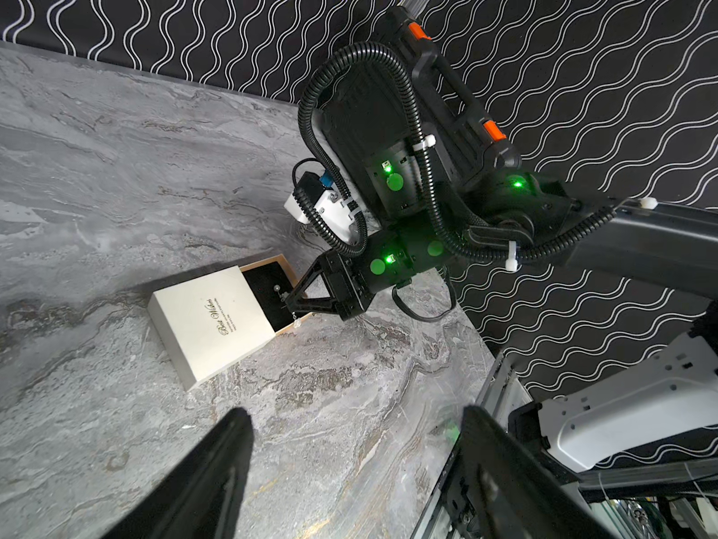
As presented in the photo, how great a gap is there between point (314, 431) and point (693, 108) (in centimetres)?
72.5

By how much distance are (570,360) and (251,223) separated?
0.693 metres

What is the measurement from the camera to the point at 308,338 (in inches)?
16.35

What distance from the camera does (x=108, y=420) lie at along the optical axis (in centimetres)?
25.5

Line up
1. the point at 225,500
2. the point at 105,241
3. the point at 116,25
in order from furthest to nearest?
the point at 116,25
the point at 105,241
the point at 225,500

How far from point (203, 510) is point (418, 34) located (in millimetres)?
655

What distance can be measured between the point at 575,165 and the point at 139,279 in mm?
723

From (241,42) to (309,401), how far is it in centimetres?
59.2

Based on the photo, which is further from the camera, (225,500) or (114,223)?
(114,223)

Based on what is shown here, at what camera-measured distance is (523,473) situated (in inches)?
2.67

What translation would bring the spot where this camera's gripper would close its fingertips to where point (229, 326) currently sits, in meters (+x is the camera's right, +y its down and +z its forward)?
(-0.136, 0.009, 0.221)

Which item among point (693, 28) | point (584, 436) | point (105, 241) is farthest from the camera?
point (693, 28)

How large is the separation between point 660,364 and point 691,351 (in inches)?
1.15

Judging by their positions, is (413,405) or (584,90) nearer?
(413,405)

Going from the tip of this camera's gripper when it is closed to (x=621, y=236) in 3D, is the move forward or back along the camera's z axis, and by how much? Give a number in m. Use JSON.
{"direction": "forward", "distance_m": 0.129}

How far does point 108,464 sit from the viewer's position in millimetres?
244

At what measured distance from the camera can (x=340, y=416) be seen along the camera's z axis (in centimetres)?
39.1

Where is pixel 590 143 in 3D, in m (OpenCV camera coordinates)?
(0.431, -0.221, 0.551)

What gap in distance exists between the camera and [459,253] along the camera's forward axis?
0.252 m

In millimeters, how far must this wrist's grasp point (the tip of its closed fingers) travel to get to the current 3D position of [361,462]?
331

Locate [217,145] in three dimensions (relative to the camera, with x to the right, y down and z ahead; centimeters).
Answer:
(-22.9, -18.9, 48.0)

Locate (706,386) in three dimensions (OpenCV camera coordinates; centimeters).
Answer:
(31.2, 9.8, 27.5)

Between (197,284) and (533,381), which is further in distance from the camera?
(533,381)

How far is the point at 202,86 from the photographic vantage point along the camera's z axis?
525 millimetres

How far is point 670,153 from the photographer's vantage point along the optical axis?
492 mm

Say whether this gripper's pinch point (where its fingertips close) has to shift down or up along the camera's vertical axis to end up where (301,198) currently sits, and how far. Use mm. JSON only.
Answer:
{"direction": "up", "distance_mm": 95}

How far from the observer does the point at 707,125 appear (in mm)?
462
